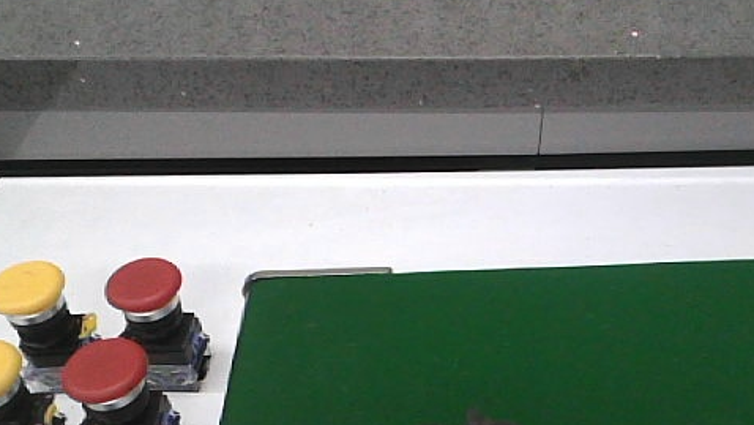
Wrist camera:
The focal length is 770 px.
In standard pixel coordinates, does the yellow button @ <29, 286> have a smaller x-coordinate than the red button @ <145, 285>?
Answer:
Yes
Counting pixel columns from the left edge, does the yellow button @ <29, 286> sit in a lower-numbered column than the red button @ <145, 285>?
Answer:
Yes
